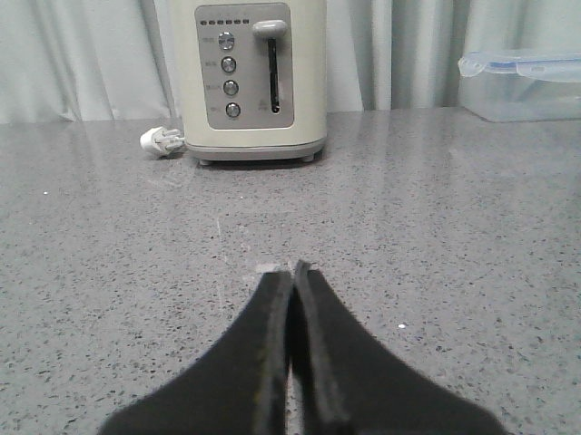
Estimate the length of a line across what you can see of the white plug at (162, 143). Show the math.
Real size ≈ 3.3 cm
Edge pixels: (162, 127), (162, 156)
Size in pixels = 156 − 127 = 29 px
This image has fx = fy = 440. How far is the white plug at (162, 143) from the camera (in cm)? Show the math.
Distance from the camera = focal length × real size ÷ size in pixels = 440 × 3.3 ÷ 29 = 50.1 cm
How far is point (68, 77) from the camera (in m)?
0.666
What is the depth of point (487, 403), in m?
0.184
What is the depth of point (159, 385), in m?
0.199
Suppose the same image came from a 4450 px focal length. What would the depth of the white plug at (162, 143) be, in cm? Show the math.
Distance from the camera = focal length × real size ÷ size in pixels = 4450 × 3.3 ÷ 29 = 506.4 cm
